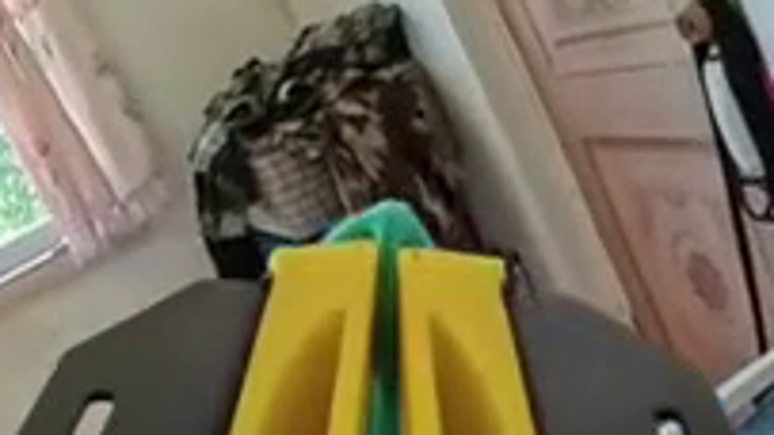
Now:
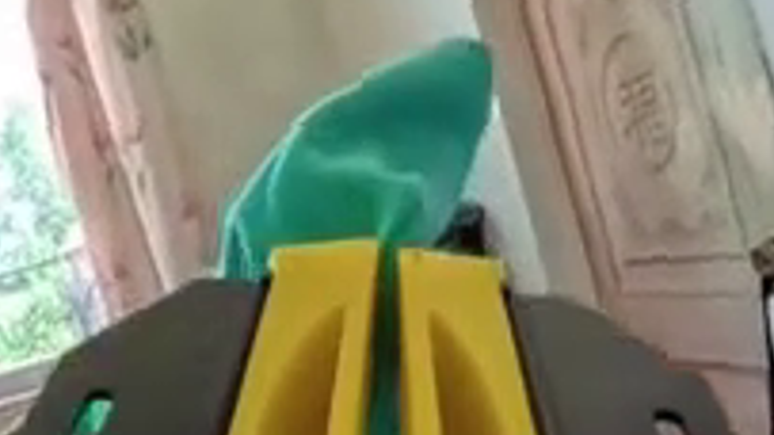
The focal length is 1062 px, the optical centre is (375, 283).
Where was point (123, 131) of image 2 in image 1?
[16, 1]
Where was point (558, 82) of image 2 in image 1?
out of view
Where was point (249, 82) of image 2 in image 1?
out of view
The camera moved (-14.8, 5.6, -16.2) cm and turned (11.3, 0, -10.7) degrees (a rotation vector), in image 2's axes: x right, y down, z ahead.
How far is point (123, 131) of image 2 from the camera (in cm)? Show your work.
Match in image 1: (16, 1)
Lens distortion: too large to triangulate
Depth by eye ~ 316.9 cm
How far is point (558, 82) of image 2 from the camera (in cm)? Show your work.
Match in image 1: out of view, so can't triangulate
Depth by eye ~ 241.7 cm
